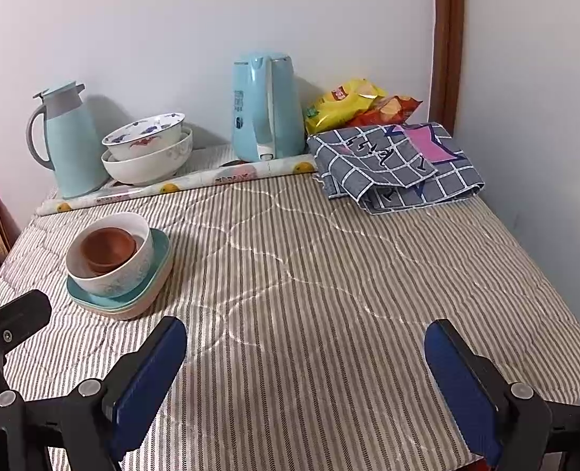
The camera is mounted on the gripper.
(1) which of the point at (171, 1) and the point at (231, 310) does the camera see from farther away
Solution: point at (171, 1)
(2) Out of the point at (404, 451) and the point at (71, 225), which one is the farther away?
Solution: point at (71, 225)
(3) the point at (74, 98) further than 970 mm from cam
Answer yes or no.
Solution: no
(4) Depth ordering question: the point at (222, 122) in front of the point at (81, 320) relative to the camera? Answer yes or no.
Solution: no
(5) how far is the point at (71, 225) from the point at (404, 451) in real life
Answer in mm. Leave out the unit.
Solution: 631
